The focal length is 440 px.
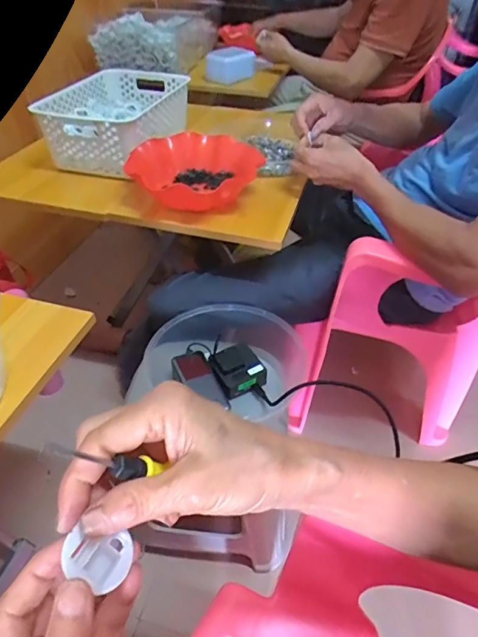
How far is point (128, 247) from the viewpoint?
1295 mm

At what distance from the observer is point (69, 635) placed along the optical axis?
17.9 cm

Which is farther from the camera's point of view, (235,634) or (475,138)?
(475,138)

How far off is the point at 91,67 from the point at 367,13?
855 mm

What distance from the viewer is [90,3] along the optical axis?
1.351 metres

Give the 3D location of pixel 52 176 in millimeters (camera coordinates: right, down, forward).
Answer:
(-370, -282, 865)

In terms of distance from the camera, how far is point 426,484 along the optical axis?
0.278 metres

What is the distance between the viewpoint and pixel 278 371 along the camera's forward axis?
0.775 m

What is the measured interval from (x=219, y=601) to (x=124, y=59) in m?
1.432

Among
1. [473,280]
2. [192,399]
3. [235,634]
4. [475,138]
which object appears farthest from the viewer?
[475,138]

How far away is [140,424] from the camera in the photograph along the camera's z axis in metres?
0.213

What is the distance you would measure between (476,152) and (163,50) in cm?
96.2

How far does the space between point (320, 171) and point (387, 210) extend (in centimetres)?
13.5

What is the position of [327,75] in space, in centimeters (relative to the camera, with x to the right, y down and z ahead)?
(25.2, -69.3, 124.4)

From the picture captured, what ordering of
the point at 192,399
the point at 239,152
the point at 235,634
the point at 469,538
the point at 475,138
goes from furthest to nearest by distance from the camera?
the point at 239,152, the point at 475,138, the point at 235,634, the point at 469,538, the point at 192,399

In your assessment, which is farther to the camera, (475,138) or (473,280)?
(475,138)

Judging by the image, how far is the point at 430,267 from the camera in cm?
62.6

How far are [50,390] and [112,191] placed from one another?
1.677 ft

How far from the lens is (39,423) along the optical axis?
1.004m

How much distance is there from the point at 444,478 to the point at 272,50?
1.470 m

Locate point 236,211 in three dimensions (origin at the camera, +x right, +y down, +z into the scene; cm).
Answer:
(-0.5, -18.5, 75.3)

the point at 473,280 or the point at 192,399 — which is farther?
the point at 473,280

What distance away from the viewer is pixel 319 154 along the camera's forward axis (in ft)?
2.301
